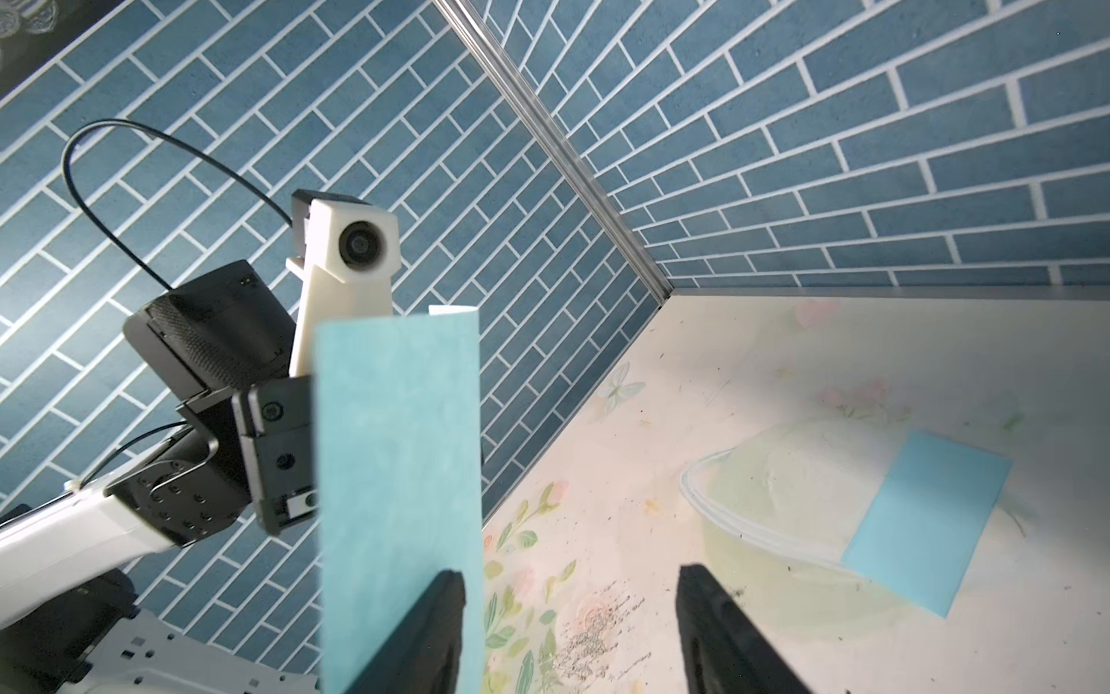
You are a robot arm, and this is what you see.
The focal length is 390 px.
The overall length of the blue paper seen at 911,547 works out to 4.8 inches.
